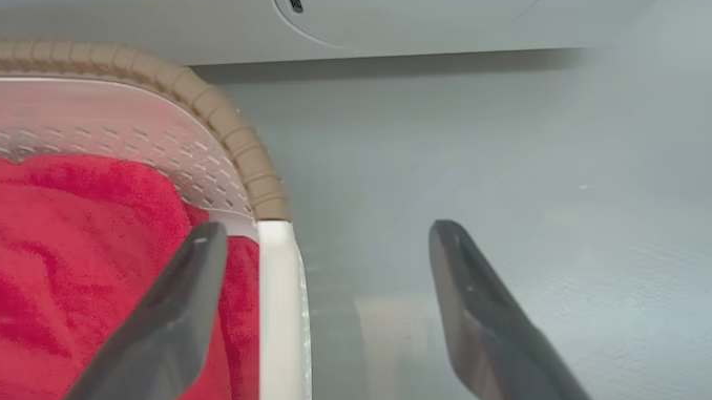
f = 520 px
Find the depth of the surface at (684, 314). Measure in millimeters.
approximately 237 millimeters
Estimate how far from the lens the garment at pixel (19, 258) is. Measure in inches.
approximately 7.2 inches
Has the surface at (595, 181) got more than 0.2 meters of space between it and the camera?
yes
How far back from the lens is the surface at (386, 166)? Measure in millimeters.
approximately 272 millimeters
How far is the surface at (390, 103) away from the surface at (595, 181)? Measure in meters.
approximately 0.113 meters
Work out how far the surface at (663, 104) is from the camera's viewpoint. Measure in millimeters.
approximately 260 millimeters
